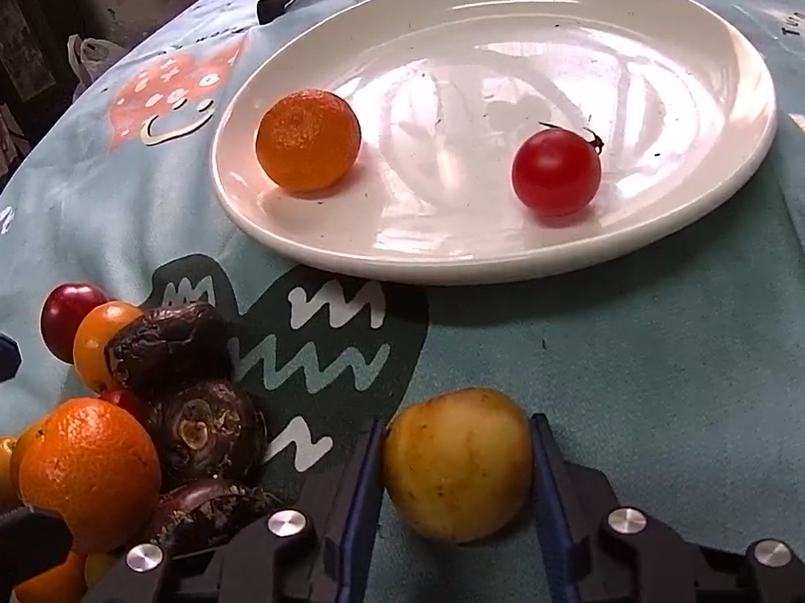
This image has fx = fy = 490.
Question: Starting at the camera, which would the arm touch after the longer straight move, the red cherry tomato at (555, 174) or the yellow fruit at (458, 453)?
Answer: The red cherry tomato

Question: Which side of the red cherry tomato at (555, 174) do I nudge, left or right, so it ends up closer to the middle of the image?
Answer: Right

